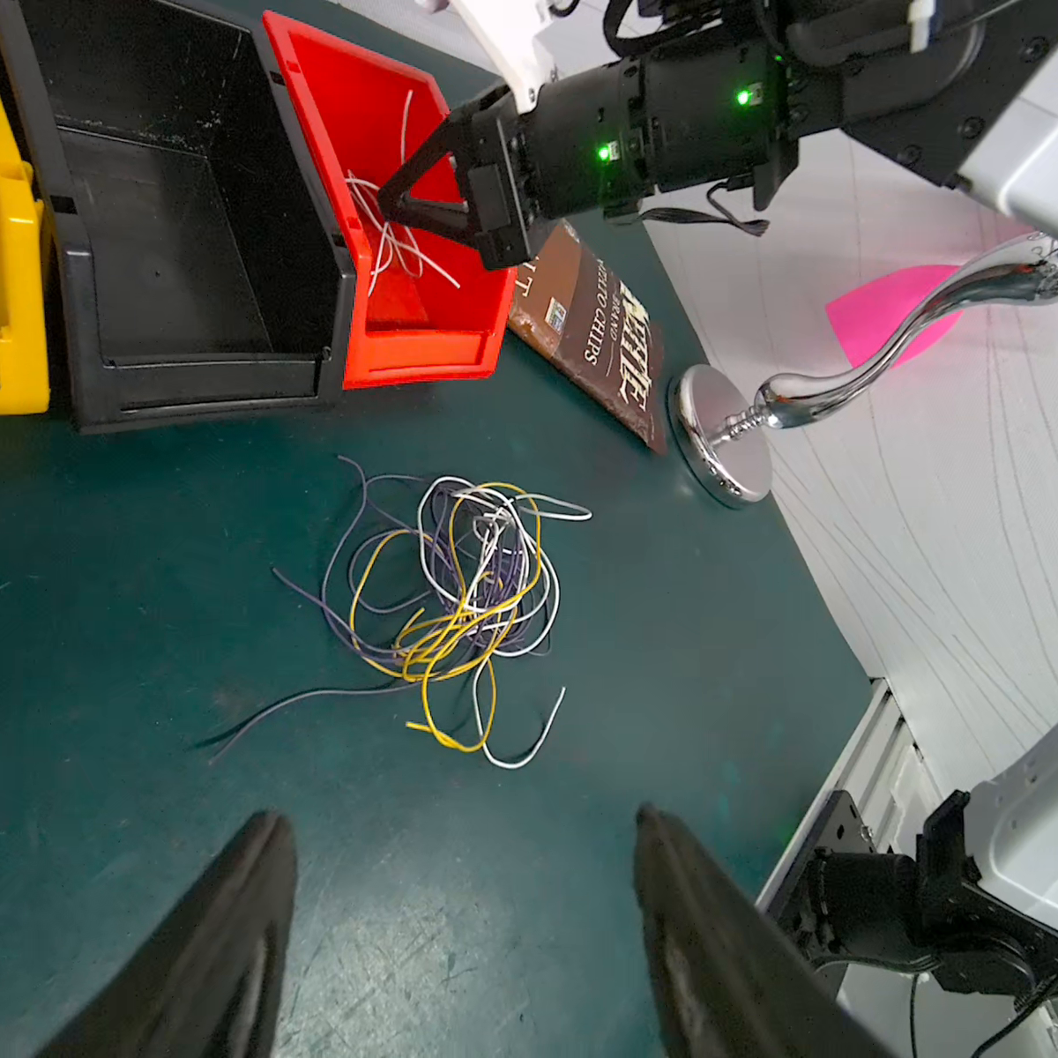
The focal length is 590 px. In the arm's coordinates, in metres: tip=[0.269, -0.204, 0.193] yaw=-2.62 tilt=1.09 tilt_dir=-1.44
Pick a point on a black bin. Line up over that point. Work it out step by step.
Black bin: at (201, 277)
Spot straight below the gripper: (179, 850)
Offset right in the picture: about -0.044 m, after correcting for the viewing angle (in raw pixels, the point is right of the landing spot)
Offset up in the picture: about 0.251 m
Picture right, in the arm's axes = (cos(yaw), sin(yaw)) = (cos(-2.62), sin(-2.62)) = (-0.867, -0.498)
Picture up, in the arm's axes = (-sin(yaw), cos(yaw)) = (0.498, -0.867)
Move = offset right * picture right + offset up * picture up = -0.044 * (-0.867, -0.498) + 0.251 * (0.498, -0.867) = (0.163, -0.196) m
Target = tip + move = (0.269, -0.204) + (0.163, -0.196) = (0.432, -0.400) m
Length of the move = sqrt(0.163^2 + (-0.196)^2) = 0.255 m
Lined up already (within 0.02 m)? 0.255 >= 0.02, so no
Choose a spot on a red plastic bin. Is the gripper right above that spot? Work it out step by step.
Red plastic bin: at (459, 332)
Spot straight below the gripper: (179, 850)
Offset right in the picture: about 0.094 m
Offset up in the picture: about 0.258 m
Picture right, in the arm's axes = (cos(yaw), sin(yaw)) = (cos(-2.62), sin(-2.62)) = (-0.867, -0.498)
Picture up, in the arm's axes = (-sin(yaw), cos(yaw)) = (0.498, -0.867)
Move = offset right * picture right + offset up * picture up = 0.094 * (-0.867, -0.498) + 0.258 * (0.498, -0.867) = (0.047, -0.270) m
Target = tip + move = (0.269, -0.204) + (0.047, -0.270) = (0.316, -0.474) m
Length of the move = sqrt(0.047^2 + (-0.270)^2) = 0.274 m
Lined up (within 0.02 m)? 0.274 >= 0.02, so no
